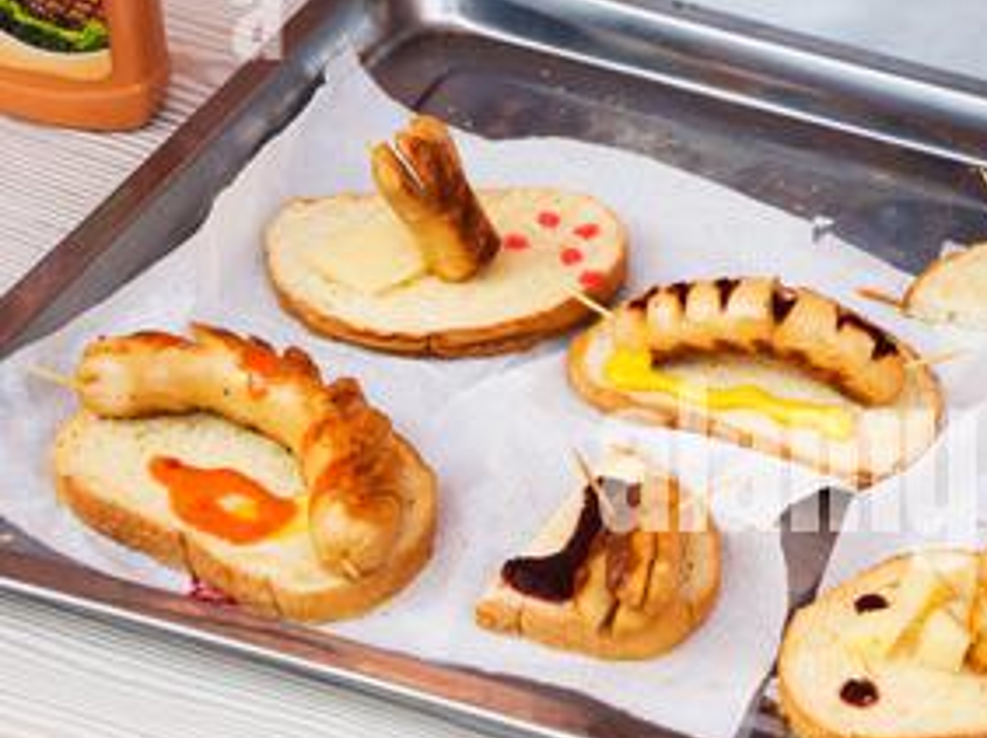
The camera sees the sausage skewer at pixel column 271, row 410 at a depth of 106.2 cm.
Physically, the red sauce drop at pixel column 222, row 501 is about 4.7 cm in length.
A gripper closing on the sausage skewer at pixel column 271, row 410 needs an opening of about 2.8 cm.
